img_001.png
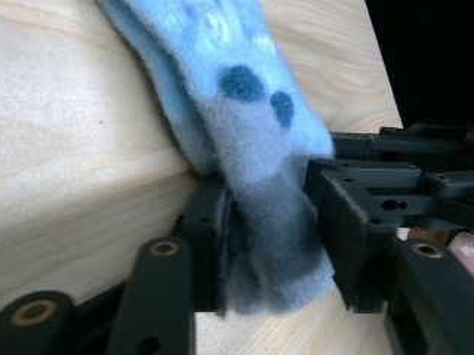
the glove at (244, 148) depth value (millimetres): 88
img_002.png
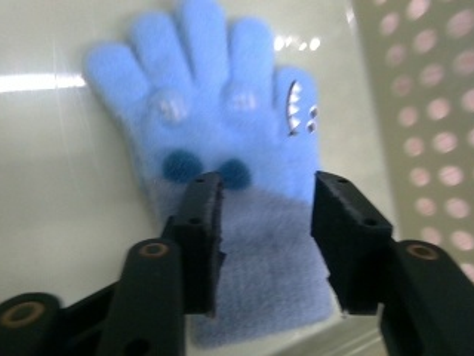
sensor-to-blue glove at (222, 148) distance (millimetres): 107
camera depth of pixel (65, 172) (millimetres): 127
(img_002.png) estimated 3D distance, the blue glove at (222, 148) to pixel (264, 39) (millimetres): 53
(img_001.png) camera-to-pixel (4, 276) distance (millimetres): 65
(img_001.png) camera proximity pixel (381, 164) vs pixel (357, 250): pixel (357, 250)
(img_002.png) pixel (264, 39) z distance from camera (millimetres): 129
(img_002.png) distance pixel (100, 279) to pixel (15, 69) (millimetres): 88
